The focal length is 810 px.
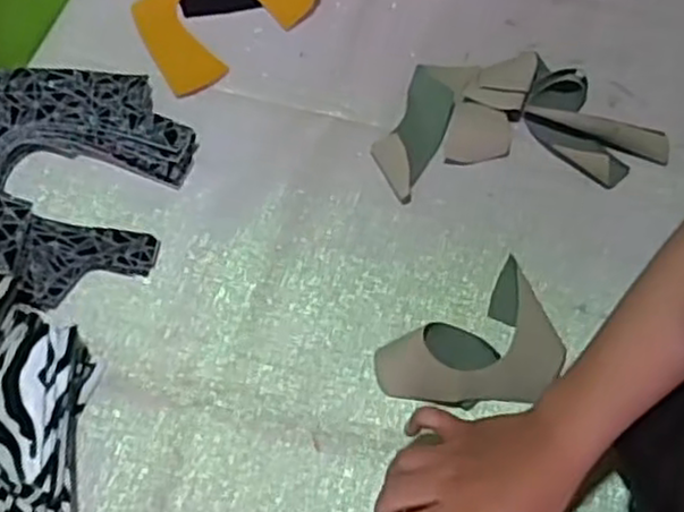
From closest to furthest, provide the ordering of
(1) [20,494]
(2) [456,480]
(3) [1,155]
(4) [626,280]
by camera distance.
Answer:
(2) [456,480], (1) [20,494], (4) [626,280], (3) [1,155]

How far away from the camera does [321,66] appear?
28.35 inches

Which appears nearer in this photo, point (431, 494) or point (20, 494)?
point (431, 494)

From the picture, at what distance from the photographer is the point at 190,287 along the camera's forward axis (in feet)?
2.117

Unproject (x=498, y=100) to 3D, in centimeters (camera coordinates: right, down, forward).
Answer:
(13.1, -13.1, 66.4)

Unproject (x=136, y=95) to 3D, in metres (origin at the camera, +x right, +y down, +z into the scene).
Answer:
(-0.172, -0.136, 0.697)

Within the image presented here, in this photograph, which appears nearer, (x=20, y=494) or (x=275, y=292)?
(x=20, y=494)

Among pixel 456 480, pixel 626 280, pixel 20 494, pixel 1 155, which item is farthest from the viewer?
pixel 1 155

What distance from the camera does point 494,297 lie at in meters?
0.620

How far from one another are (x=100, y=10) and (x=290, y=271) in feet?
1.042

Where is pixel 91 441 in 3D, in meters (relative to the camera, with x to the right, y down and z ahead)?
(-0.175, 0.129, 0.609)

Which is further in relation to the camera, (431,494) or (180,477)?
(180,477)

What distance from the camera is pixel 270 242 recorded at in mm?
657

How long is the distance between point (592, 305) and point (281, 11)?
1.274 feet

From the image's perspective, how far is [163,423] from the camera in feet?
2.002

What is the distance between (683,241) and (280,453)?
1.028 feet

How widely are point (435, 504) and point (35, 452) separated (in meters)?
0.260

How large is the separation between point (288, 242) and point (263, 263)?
25 millimetres

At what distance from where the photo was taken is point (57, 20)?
2.427 ft

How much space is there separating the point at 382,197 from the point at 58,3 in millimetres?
368

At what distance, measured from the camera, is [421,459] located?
519 millimetres

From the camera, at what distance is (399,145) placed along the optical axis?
0.655m

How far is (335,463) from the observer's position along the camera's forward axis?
589 millimetres
